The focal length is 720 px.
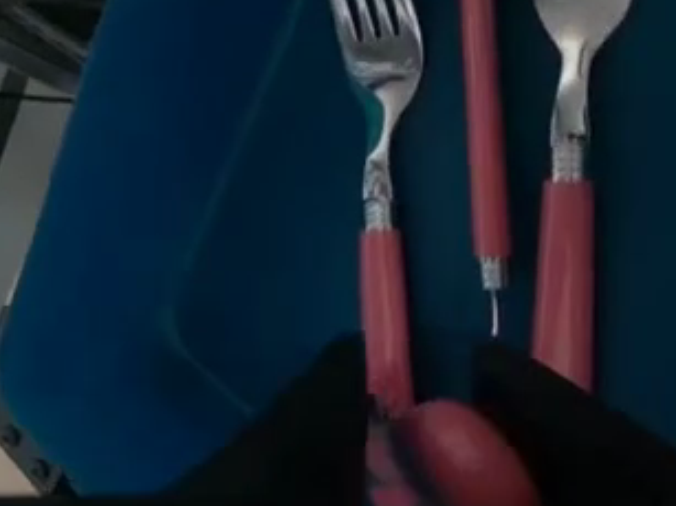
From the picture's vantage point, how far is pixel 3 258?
1.667m

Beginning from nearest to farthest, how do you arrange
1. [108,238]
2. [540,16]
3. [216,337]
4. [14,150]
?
[540,16]
[108,238]
[216,337]
[14,150]

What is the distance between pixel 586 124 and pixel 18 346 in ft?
0.584

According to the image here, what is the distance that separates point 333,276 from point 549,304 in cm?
7.2

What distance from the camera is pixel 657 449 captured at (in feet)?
0.227

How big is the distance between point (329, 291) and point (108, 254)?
0.071 metres

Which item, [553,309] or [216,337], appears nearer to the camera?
[553,309]

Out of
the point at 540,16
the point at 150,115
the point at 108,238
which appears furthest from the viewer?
the point at 108,238

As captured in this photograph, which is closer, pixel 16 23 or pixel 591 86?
pixel 591 86

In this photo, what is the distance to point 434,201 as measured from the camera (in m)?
0.209

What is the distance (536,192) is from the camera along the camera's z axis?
19.5 cm

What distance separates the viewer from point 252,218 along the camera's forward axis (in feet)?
0.804

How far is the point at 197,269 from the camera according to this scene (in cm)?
26.2

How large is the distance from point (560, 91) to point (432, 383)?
9.5 cm

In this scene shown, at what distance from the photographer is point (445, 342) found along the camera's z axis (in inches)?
8.50

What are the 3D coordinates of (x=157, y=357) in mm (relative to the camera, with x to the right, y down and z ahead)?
(-65, 38, 263)

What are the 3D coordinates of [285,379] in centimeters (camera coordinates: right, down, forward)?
(-1.8, 4.4, 25.1)

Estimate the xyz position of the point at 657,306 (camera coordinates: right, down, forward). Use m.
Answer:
(0.085, 0.014, 0.185)

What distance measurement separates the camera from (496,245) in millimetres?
197

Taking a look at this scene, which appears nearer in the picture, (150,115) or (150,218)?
(150,115)

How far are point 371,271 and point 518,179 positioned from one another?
0.168ft

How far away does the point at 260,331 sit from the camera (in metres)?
0.252

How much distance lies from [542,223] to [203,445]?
132 mm
